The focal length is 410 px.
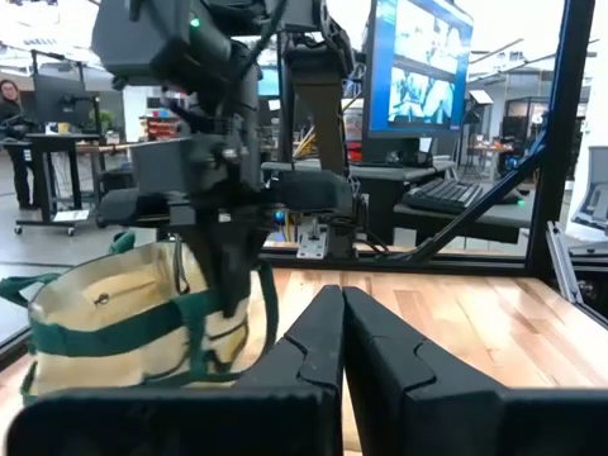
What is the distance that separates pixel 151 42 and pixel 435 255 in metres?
0.663

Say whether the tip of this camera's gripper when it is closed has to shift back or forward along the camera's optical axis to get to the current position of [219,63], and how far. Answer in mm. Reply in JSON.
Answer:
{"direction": "forward", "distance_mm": 137}

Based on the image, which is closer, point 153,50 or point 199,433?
point 199,433

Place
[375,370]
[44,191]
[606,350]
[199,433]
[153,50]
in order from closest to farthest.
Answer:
1. [199,433]
2. [375,370]
3. [153,50]
4. [606,350]
5. [44,191]

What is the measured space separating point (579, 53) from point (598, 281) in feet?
1.452

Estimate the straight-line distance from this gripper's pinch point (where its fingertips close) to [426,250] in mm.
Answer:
671

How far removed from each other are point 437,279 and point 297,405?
0.683 metres

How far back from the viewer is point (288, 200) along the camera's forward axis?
291 millimetres

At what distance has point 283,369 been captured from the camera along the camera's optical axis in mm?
62

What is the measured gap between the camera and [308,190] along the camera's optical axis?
28.9cm

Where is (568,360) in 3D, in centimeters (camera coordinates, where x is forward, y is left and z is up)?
(47.3, -30.9, -15.5)

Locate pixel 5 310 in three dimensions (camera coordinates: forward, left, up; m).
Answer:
(1.995, 1.466, -0.408)

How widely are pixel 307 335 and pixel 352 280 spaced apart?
0.601m

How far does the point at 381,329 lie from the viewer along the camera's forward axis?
7.8 cm

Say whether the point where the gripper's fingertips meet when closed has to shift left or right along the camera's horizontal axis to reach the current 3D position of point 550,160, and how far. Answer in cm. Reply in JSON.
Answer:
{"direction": "right", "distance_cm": 41.0}

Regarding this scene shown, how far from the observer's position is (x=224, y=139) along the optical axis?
0.250 metres

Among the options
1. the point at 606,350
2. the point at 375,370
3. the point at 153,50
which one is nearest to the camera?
the point at 375,370

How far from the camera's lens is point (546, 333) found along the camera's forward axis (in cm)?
52.7

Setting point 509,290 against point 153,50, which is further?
point 509,290

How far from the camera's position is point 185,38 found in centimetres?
22.0

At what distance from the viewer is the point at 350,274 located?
2.273 feet

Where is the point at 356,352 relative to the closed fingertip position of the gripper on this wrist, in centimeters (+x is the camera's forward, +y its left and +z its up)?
(-2.5, 0.0, -0.6)

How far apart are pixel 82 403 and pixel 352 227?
2.430 ft

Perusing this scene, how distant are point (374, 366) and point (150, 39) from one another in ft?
0.696

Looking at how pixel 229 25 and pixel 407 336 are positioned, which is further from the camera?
pixel 229 25

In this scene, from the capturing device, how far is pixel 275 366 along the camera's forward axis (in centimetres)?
6.3

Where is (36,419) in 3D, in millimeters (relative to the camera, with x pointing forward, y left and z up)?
(35, 23, -17)
